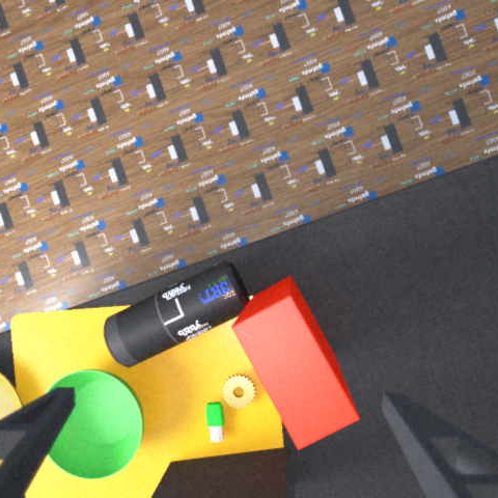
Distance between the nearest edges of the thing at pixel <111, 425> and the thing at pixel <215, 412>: 0.06 metres
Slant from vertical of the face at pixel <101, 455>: 37°
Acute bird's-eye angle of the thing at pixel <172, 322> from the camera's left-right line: 26°
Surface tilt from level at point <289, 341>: 0°
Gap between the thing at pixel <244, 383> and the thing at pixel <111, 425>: 0.08 metres
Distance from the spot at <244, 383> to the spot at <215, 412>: 0.04 metres
